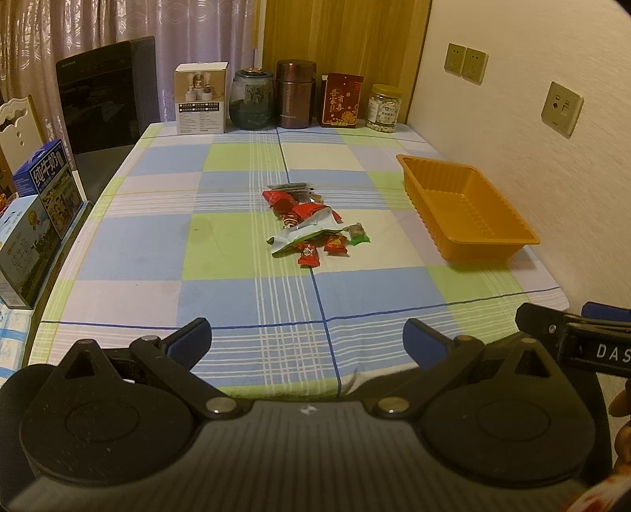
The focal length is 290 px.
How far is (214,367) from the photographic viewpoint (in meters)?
0.283

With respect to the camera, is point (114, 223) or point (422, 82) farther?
point (422, 82)

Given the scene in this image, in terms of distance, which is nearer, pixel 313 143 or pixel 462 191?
pixel 462 191

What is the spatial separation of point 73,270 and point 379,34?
96.5cm

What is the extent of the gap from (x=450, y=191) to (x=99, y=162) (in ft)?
3.744

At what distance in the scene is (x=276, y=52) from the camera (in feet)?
2.323

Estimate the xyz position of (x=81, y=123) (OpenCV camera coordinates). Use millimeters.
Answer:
(-795, -447, 741)

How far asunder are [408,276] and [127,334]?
381 millimetres

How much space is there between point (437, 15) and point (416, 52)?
6.36 inches

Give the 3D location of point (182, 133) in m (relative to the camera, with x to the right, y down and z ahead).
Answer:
(-0.336, -0.313, 0.704)

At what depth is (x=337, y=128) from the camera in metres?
0.815

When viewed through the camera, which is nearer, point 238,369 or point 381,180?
point 238,369

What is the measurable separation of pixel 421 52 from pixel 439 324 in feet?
2.869

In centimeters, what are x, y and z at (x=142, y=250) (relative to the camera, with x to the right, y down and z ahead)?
(-24.5, 0.1, 39.3)

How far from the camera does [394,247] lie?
0.451m

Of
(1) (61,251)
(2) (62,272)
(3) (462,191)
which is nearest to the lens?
(2) (62,272)

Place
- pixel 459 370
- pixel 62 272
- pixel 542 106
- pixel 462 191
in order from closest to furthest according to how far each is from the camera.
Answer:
pixel 459 370 < pixel 62 272 < pixel 542 106 < pixel 462 191

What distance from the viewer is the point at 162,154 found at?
61.7 cm

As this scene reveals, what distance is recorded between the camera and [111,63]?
637mm

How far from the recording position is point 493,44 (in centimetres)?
47.0

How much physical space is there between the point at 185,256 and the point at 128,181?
0.930 ft

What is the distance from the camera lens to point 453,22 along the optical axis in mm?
574

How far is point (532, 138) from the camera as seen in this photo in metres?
0.444
